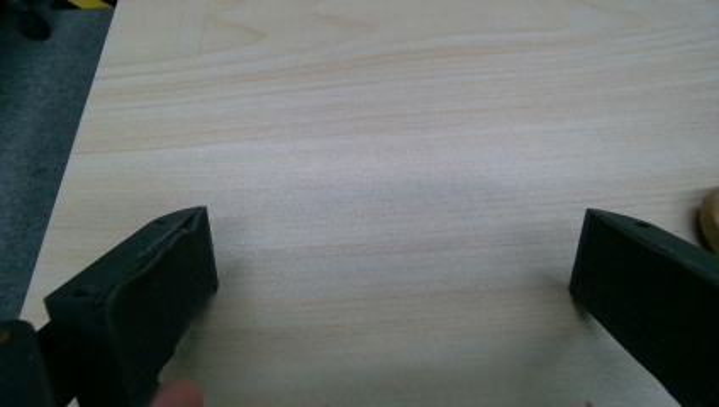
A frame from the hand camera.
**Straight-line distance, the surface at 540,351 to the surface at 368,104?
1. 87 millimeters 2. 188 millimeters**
1. 87 millimeters

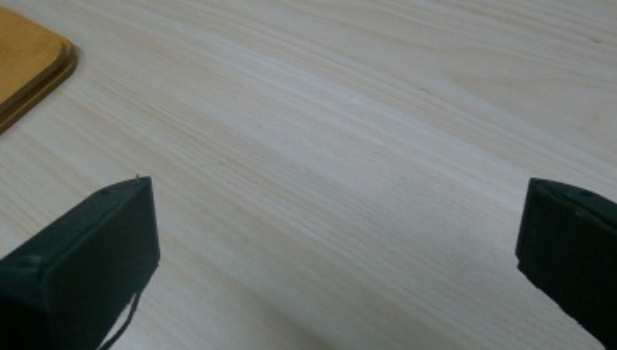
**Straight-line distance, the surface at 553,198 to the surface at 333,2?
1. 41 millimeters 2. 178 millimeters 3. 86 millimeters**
2. 178 millimeters

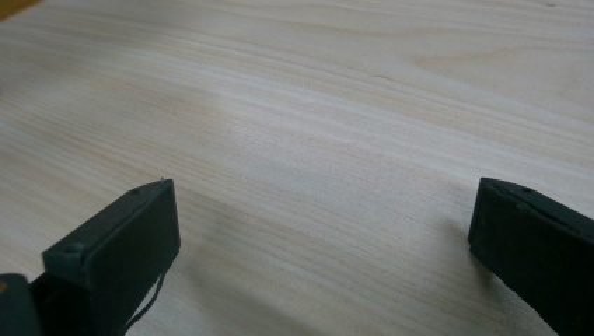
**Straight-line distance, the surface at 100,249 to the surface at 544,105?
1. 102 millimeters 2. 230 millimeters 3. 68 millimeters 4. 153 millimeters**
4. 153 millimeters

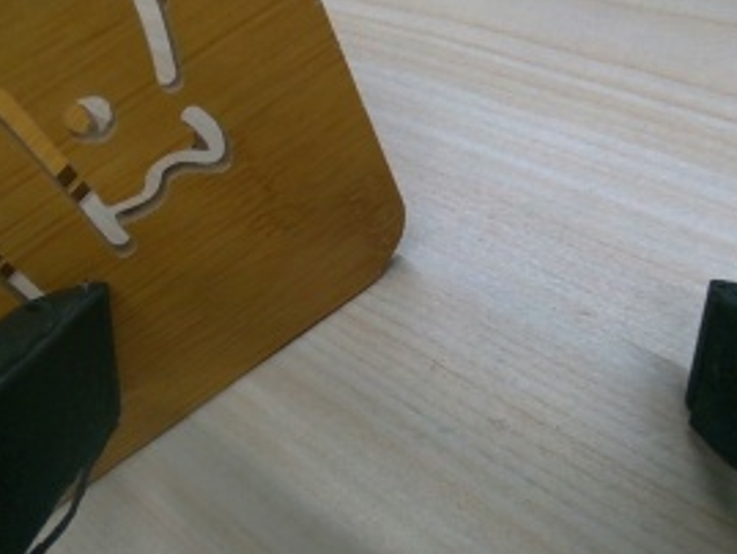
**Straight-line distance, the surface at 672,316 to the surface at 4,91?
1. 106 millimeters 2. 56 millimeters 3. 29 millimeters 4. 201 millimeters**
1. 106 millimeters

